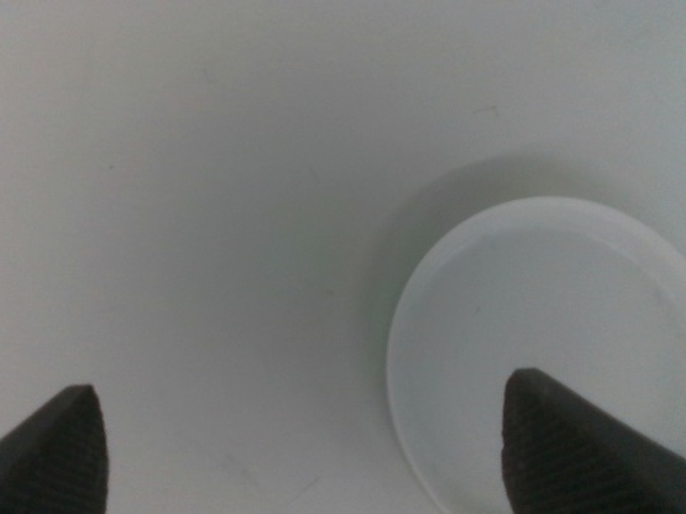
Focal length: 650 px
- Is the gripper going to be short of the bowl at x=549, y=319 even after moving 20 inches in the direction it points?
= No
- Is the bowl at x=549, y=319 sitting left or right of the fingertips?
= right
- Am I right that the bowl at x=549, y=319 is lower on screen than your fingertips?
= No
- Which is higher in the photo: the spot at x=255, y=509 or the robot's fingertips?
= The robot's fingertips
